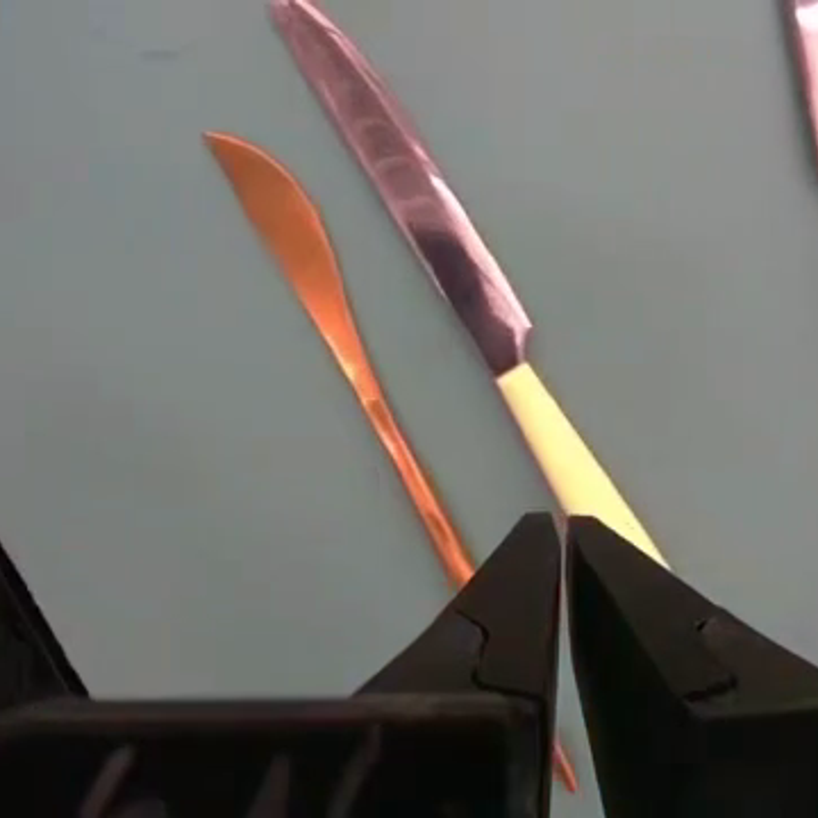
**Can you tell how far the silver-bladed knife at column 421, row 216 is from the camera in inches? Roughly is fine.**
8 inches

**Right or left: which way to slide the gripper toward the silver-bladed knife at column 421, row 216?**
left

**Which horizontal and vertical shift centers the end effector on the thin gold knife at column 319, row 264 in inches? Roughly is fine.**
left: 2 inches, then up: 1 inch

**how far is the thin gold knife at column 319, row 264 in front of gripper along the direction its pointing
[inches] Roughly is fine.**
4 inches

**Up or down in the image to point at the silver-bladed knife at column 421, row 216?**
up

